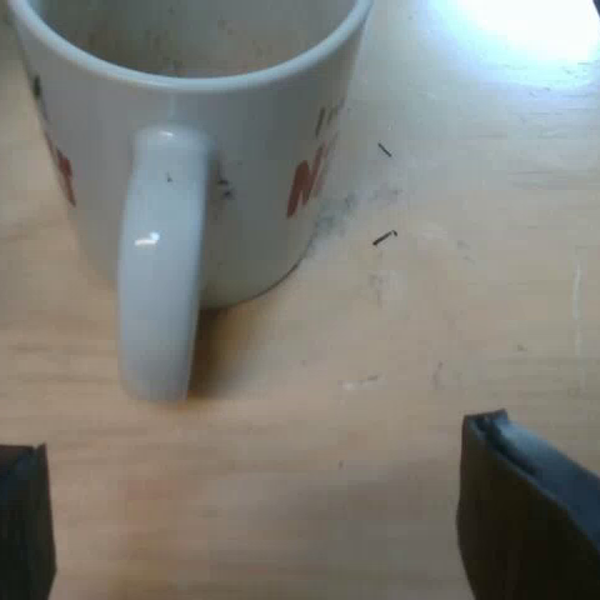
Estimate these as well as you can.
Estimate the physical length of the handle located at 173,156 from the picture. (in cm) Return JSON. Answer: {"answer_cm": 6}
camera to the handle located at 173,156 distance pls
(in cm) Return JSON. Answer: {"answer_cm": 16}
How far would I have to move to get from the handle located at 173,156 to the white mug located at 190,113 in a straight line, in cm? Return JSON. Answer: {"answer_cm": 1}
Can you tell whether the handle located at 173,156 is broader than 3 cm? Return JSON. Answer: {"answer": false}
